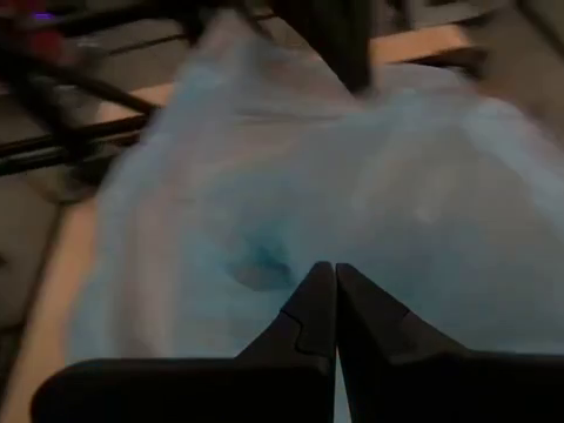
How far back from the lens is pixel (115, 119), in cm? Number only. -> 77.4
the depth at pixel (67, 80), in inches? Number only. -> 23.9
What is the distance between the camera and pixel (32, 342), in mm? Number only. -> 546
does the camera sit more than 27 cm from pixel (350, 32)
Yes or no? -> No.
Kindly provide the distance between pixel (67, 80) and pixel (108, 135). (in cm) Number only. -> 13.9
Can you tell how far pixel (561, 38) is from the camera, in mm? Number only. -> 1935
